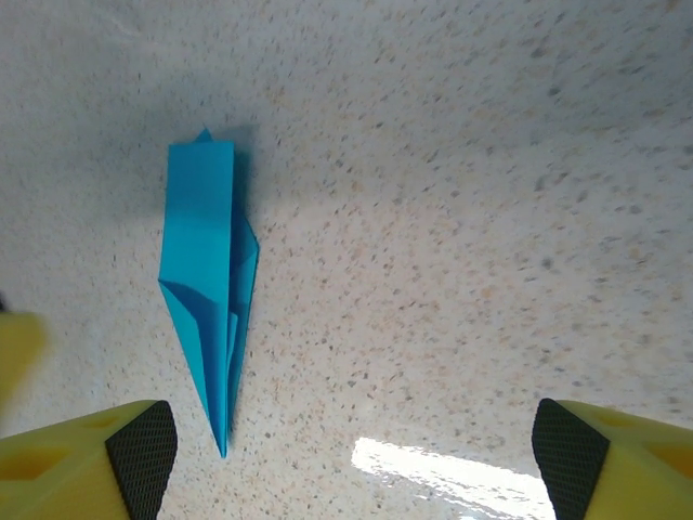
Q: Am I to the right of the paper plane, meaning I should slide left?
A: yes
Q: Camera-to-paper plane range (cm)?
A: 25.7 centimetres
